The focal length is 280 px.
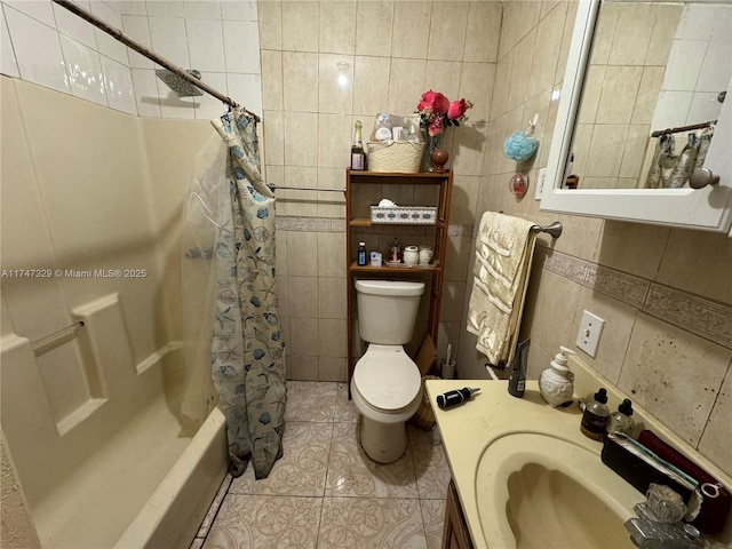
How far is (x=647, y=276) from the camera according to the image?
2.14 feet

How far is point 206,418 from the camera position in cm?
137

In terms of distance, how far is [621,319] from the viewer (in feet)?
2.36

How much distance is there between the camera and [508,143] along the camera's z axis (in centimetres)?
115

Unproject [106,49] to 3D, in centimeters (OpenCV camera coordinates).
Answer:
(-122, -106, 134)

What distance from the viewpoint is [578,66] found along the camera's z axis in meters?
0.65

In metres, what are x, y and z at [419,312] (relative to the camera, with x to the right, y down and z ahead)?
(0.35, 0.25, 1.86)

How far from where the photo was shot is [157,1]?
55.5 inches

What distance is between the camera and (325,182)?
5.48 feet

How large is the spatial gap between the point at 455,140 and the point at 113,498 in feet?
7.58

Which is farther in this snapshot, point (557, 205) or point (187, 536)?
point (187, 536)

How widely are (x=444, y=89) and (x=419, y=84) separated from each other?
0.14m

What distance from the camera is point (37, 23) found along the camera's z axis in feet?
3.43

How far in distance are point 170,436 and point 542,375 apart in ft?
5.60

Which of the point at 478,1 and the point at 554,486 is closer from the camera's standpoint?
the point at 554,486

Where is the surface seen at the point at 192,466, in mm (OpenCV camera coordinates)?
(-657, 727, 1076)

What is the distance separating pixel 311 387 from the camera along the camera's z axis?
1.98 meters

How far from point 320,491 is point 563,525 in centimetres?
105

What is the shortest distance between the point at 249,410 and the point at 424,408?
3.12 ft

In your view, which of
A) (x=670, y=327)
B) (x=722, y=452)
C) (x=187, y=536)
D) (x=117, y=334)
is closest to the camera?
(x=722, y=452)

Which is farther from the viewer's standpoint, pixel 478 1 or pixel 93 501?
pixel 478 1

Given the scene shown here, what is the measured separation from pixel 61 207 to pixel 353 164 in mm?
1236

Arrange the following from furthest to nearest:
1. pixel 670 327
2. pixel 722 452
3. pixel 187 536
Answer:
pixel 187 536 > pixel 670 327 > pixel 722 452
